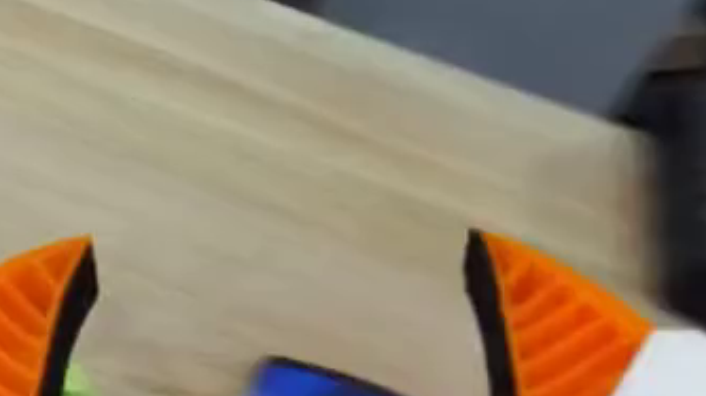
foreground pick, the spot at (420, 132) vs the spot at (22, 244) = The spot at (22, 244)
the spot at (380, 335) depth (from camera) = 44.4 centimetres
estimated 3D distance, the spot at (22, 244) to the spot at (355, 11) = 133.6 centimetres
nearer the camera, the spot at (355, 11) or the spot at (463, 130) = The spot at (463, 130)
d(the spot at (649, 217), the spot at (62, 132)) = 39.2 centimetres
